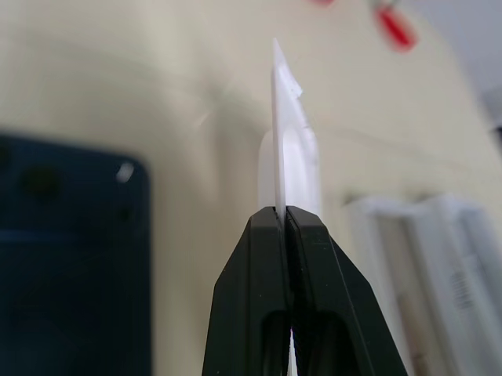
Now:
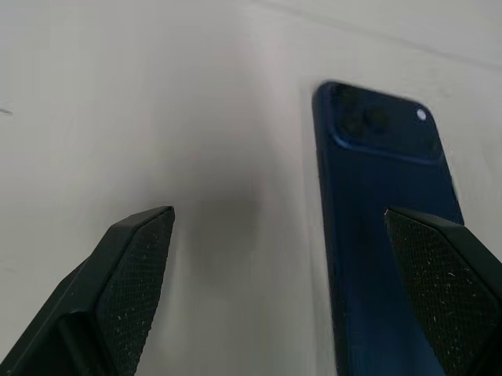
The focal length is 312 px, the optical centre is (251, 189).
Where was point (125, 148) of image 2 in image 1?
out of view
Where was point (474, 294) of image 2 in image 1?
on the gripper
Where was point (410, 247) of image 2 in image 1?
on the gripper
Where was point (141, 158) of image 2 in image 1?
out of view
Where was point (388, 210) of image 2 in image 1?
on the gripper
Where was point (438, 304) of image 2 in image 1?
on the gripper
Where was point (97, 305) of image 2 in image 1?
on the gripper
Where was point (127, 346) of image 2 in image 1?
on the gripper
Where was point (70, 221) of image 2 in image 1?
out of view
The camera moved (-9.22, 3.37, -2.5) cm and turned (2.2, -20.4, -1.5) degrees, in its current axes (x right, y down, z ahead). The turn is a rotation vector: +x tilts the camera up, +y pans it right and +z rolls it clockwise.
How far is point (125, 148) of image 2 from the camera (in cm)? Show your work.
In image 1: out of view, so can't triangulate
Depth: about 12.9 cm
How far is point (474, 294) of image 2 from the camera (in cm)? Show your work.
In image 1: it moves with the camera, so can't triangulate
Depth: about 6.1 cm
